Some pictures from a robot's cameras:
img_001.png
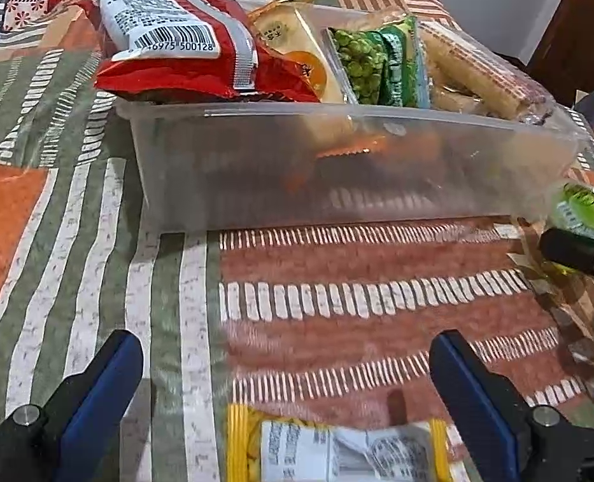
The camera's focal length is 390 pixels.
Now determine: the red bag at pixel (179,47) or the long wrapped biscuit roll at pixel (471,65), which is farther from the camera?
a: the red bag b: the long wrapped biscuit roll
b
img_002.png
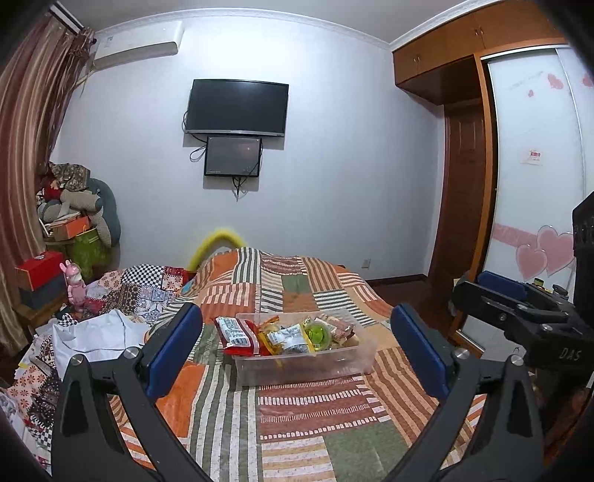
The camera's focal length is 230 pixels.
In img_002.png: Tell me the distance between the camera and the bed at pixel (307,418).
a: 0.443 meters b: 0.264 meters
b
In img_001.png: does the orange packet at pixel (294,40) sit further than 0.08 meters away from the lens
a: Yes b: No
a
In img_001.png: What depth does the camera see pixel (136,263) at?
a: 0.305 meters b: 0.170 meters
b
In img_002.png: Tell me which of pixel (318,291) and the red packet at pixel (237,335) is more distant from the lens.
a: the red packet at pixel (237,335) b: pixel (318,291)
b
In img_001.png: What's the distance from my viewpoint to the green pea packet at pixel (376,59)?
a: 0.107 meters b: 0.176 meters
b
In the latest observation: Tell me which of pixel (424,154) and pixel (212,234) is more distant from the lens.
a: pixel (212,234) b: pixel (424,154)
b
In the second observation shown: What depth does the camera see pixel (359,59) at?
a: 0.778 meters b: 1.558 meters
b
